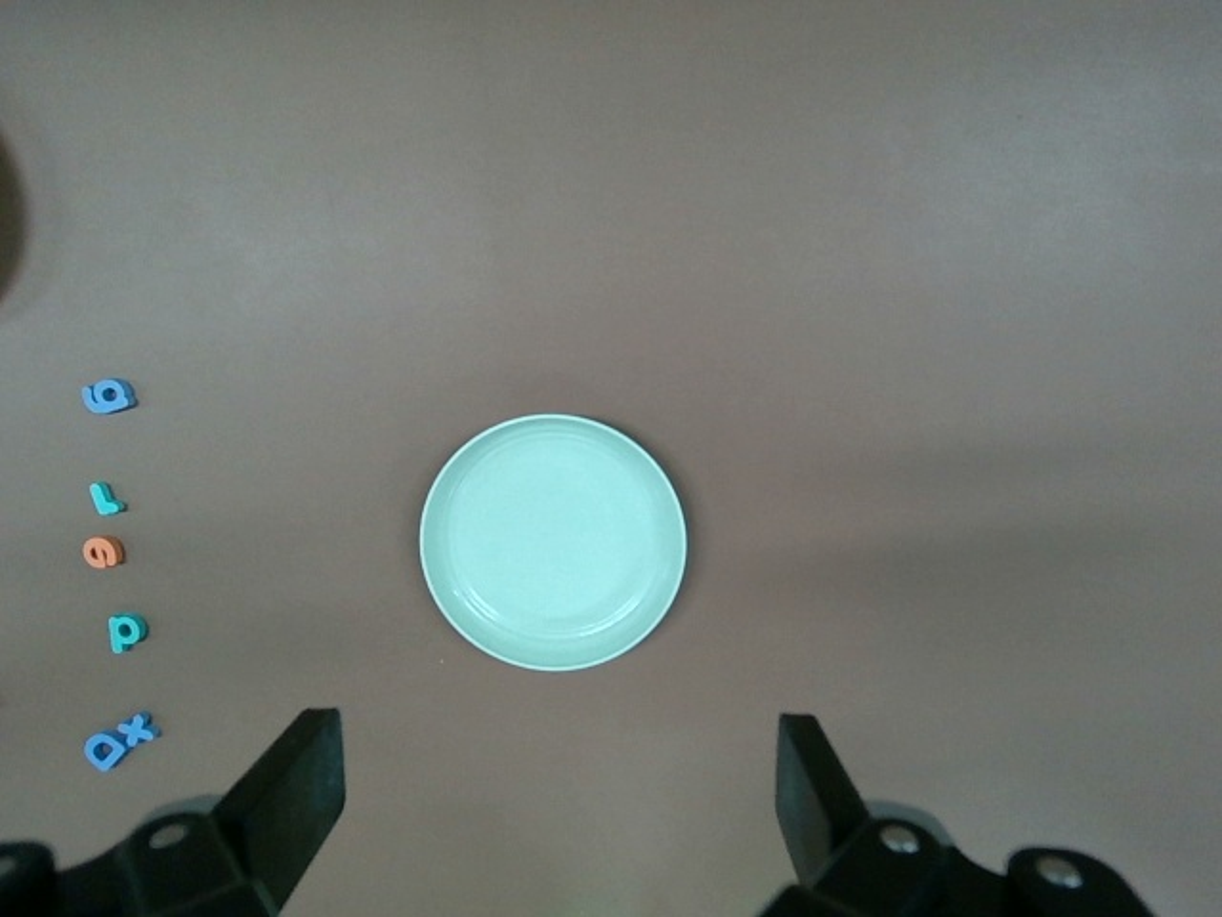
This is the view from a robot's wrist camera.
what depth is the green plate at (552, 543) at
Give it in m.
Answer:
0.571
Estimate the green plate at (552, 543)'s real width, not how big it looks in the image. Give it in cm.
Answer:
19.9
